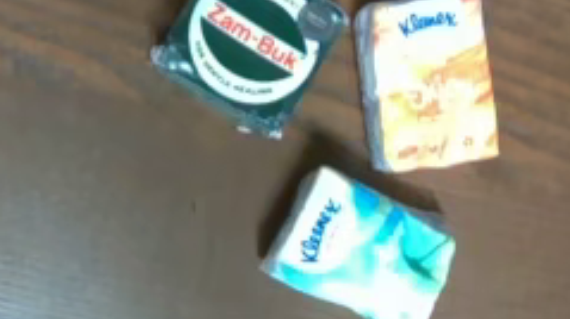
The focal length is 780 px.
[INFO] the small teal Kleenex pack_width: 1.9 inches.
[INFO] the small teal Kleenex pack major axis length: 2.9 inches.
